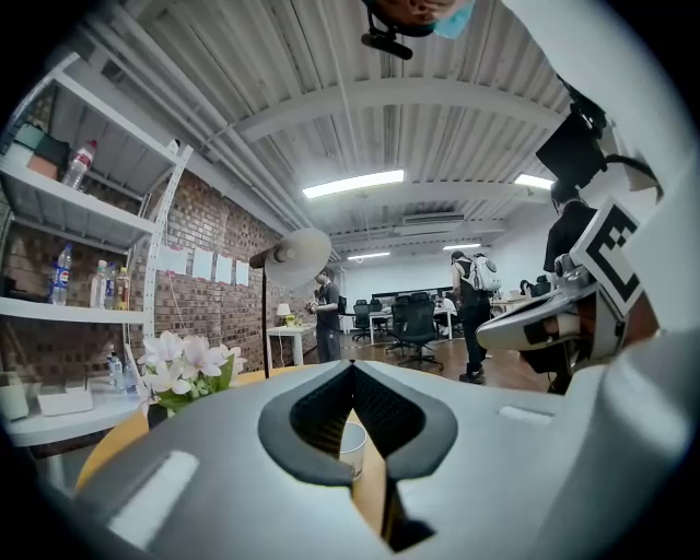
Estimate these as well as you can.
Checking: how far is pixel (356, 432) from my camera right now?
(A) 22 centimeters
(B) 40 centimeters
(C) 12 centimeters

A

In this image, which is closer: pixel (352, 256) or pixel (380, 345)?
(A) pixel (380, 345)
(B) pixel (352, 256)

A

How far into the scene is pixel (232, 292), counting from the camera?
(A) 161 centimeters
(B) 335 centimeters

A

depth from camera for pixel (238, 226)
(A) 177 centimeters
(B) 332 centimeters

A

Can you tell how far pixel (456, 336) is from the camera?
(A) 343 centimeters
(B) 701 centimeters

A

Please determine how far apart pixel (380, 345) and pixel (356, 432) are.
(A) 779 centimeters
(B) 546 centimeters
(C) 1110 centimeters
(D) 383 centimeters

D

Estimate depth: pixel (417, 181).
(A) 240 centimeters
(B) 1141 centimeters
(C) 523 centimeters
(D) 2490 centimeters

A

